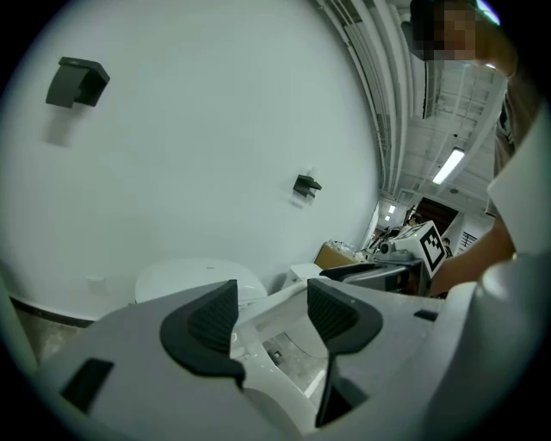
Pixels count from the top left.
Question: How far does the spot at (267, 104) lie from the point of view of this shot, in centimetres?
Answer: Roughly 48 centimetres

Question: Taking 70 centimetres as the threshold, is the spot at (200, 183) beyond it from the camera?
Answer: No

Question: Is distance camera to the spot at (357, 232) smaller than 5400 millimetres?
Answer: Yes

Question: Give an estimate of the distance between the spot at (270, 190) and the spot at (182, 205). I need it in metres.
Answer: Roughly 0.42 metres

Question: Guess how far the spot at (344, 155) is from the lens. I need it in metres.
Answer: Roughly 1.12 metres

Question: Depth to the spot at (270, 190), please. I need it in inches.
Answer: Roughly 27 inches

